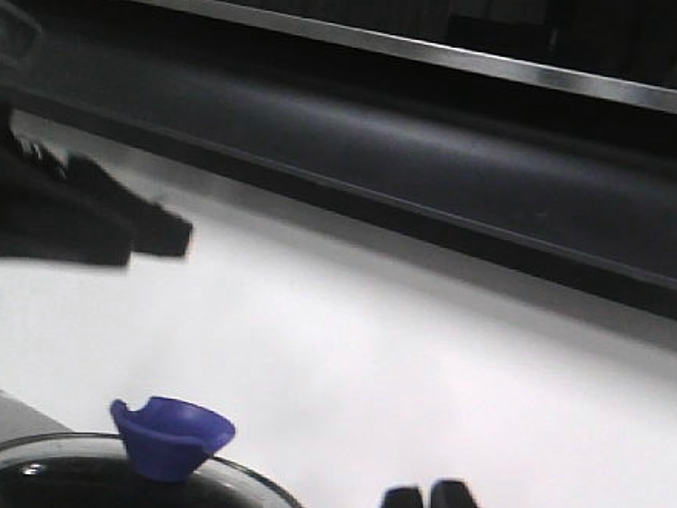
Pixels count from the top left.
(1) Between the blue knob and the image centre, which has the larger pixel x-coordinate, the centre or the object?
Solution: the centre
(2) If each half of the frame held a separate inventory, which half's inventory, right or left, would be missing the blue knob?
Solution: right
